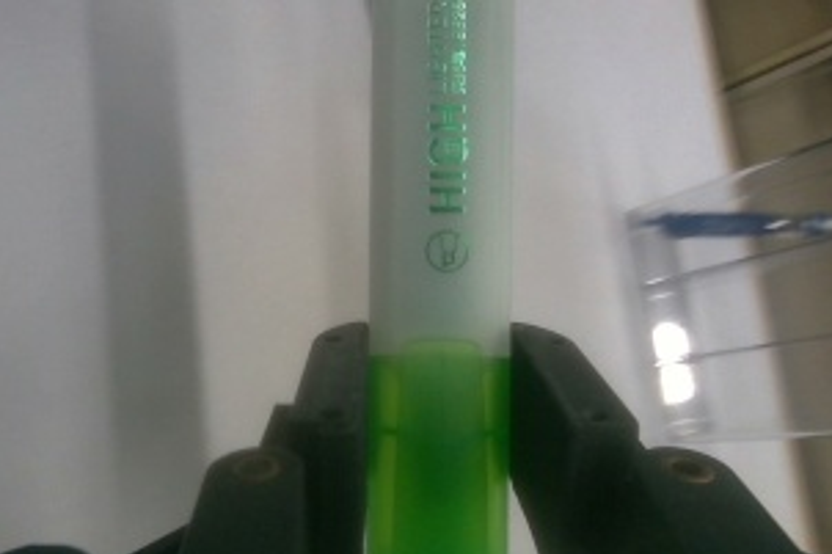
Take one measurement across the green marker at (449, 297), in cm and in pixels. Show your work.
Real size ~ 1.9 cm
Opposite edges: (373, 296), (508, 298)
Size in pixels = sqrt((508 - 373)**2 + (298 - 296)**2) = 135 px
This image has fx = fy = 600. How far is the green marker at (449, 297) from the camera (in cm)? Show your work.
Distance from the camera = focal length * real size / size in pixels = 600 * 1.9 / 135 = 8.4 cm
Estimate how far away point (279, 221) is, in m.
0.171
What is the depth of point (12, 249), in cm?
12.5
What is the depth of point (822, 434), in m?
0.258
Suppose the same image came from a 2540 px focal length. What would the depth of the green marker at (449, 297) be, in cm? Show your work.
Distance from the camera = focal length * real size / size in pixels = 2540 * 1.9 / 135 = 35.7 cm
